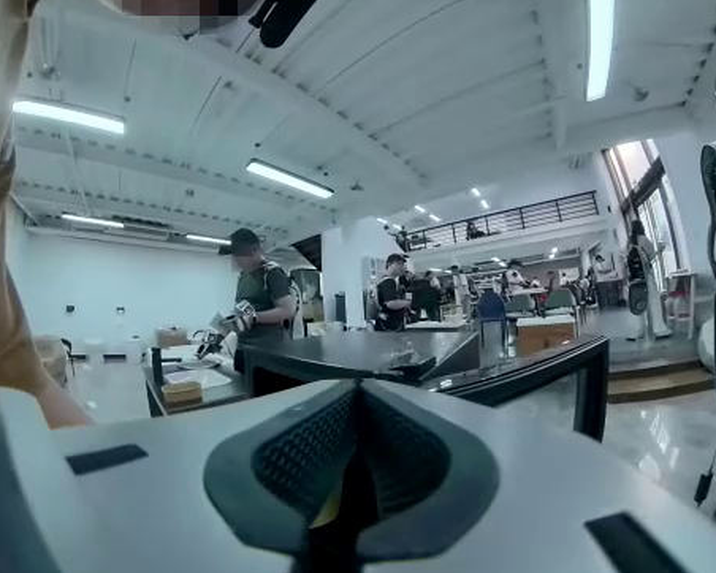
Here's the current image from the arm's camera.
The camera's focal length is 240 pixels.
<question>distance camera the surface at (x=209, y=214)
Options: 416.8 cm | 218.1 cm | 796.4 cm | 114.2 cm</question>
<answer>416.8 cm</answer>
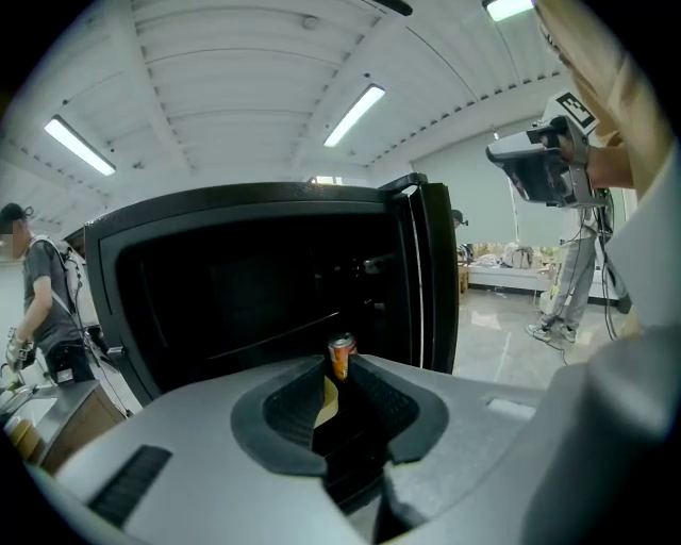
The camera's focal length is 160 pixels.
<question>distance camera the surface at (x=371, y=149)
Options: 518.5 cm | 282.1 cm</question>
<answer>282.1 cm</answer>
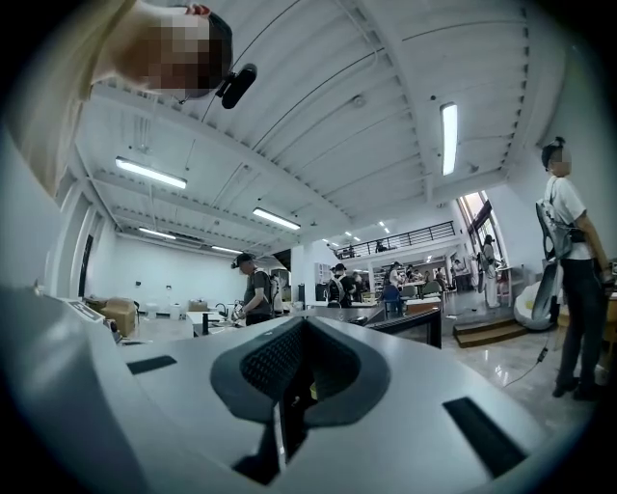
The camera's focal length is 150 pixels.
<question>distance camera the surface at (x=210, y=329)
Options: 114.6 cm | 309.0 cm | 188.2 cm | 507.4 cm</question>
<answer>114.6 cm</answer>
